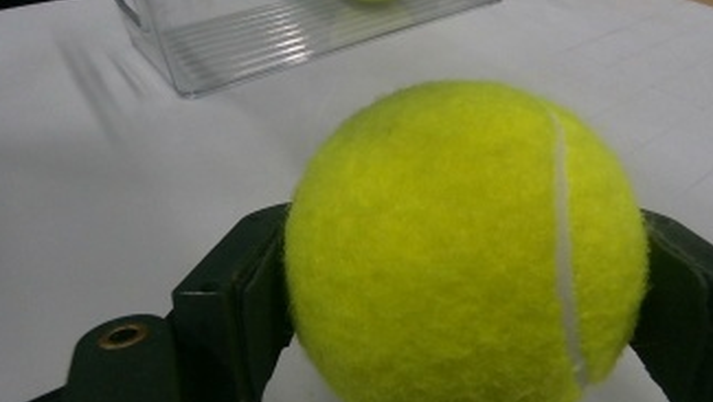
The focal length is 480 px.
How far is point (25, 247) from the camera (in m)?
0.17
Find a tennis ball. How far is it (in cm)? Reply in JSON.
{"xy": [468, 240], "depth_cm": 5.1}
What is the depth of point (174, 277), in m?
0.16
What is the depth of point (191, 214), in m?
0.18
